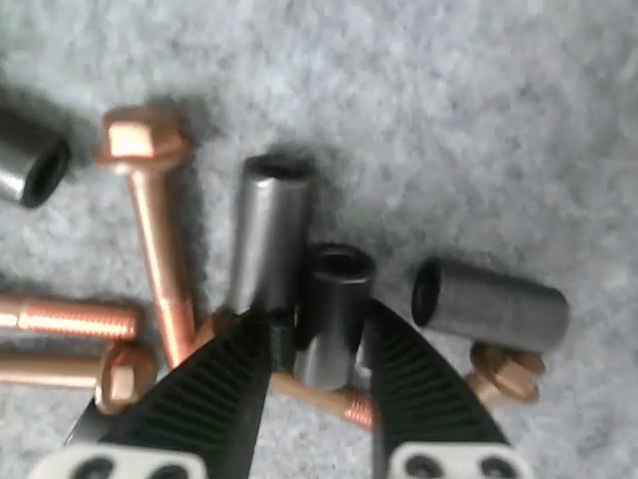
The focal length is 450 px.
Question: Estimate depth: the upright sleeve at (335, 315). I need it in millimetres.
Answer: around 104 mm

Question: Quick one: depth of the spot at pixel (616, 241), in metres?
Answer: around 0.116 m

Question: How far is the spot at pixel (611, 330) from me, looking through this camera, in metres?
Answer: around 0.129 m

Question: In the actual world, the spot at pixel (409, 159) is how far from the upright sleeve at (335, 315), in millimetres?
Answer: around 41 mm

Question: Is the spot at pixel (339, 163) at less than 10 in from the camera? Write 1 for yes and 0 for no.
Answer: 1

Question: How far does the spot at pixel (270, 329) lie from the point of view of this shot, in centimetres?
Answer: around 10.9 cm

